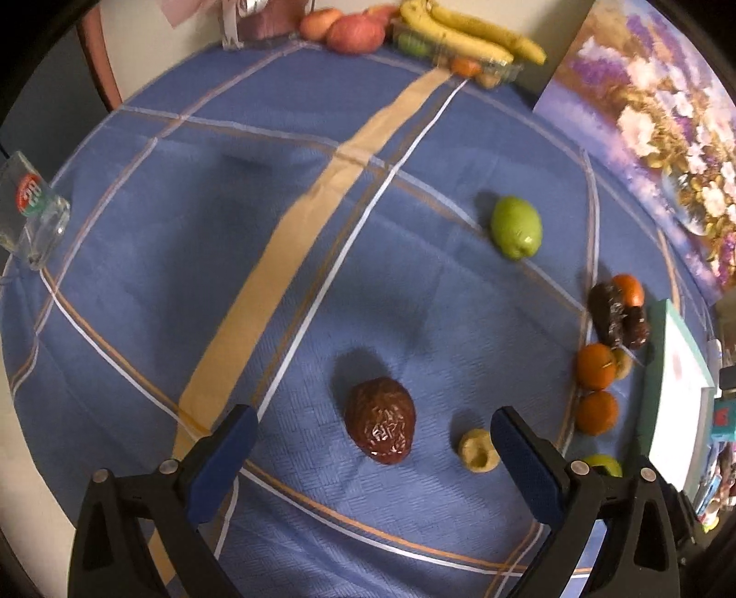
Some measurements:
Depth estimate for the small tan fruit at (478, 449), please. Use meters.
roughly 0.131m
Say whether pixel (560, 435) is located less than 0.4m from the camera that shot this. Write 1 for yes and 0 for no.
1
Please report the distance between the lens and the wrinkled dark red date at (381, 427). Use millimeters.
roughly 119mm
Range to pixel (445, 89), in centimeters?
roughly 23.1cm
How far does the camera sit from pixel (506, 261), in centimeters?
roughly 17.7cm
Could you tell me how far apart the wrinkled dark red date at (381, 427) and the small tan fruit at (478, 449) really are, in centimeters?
roughly 5.7cm
